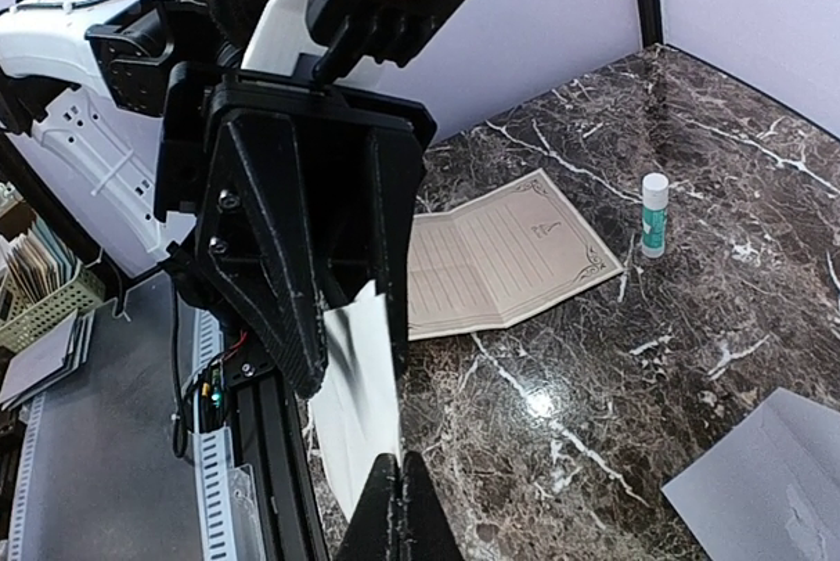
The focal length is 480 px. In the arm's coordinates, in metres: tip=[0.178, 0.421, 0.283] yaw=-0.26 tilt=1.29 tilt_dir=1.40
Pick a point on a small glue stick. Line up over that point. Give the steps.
Small glue stick: at (653, 183)
Spot straight below the gripper: below the image
Offset right in the image ≈ 0.172 m
Offset up in the image ≈ 0.262 m
Image right, in the arm's axes = (cos(yaw), sin(yaw)) = (cos(-0.26), sin(-0.26)) = (0.966, -0.257)
Image up, in the arm's axes = (-sin(yaw), cos(yaw)) = (0.257, 0.966)
Move = offset right × image right + offset up × image up = 0.172 × (0.966, -0.257) + 0.262 × (0.257, 0.966) = (0.233, 0.209) m
New position = tip + move = (0.178, 0.421) + (0.233, 0.209) = (0.411, 0.630) m
Length of the move = √(0.233² + 0.209²) = 0.313 m
Lined up already (within 0.02 m)? 0.313 ≥ 0.02, so no
